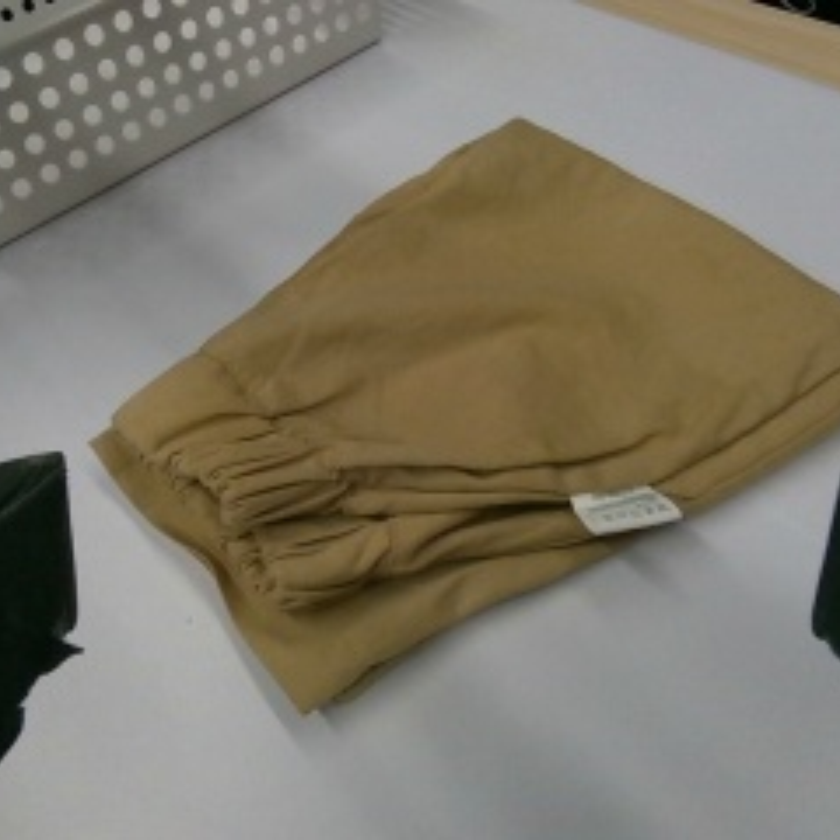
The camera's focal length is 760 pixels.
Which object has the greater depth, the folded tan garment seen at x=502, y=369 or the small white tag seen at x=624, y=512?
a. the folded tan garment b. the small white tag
a.
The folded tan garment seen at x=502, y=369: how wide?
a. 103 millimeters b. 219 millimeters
b.
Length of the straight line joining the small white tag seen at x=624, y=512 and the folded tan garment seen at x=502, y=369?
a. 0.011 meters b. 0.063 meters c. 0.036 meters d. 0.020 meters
b.
